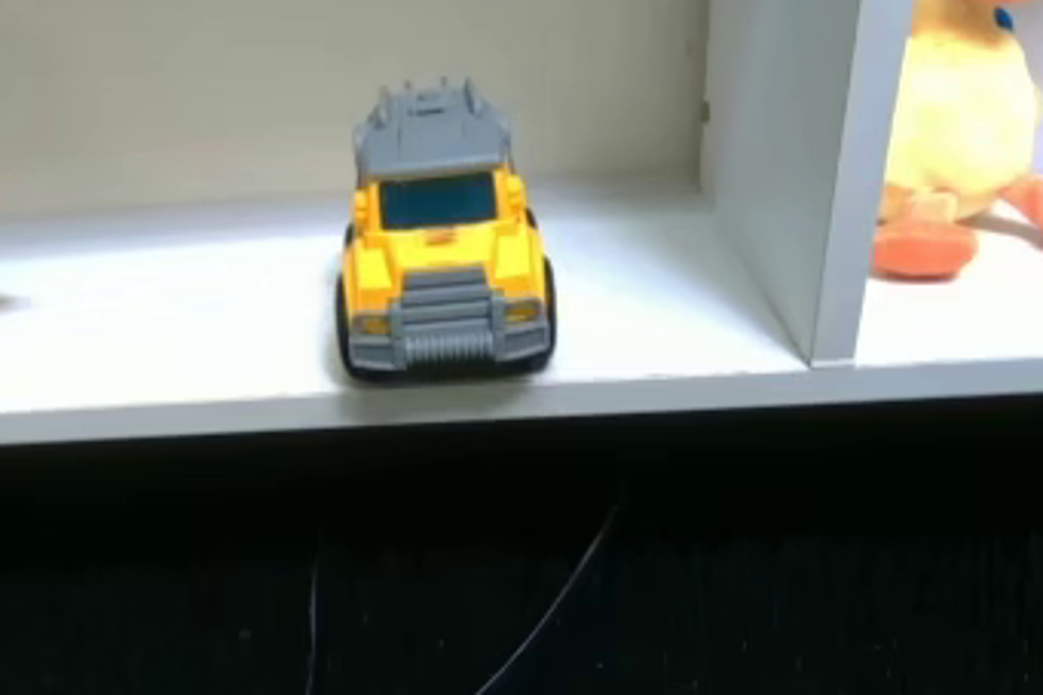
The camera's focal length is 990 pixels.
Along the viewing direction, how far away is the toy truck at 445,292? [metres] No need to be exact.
about 0.27 metres
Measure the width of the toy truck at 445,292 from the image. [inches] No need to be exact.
about 2 inches
